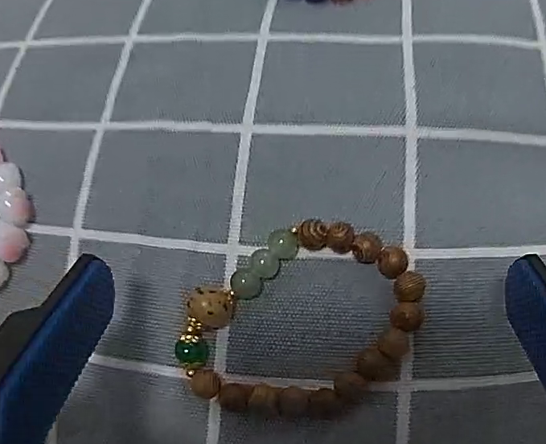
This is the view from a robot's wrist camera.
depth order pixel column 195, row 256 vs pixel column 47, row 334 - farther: Pixel column 195, row 256.
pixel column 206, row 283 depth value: 138 millimetres.
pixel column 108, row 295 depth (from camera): 118 millimetres.
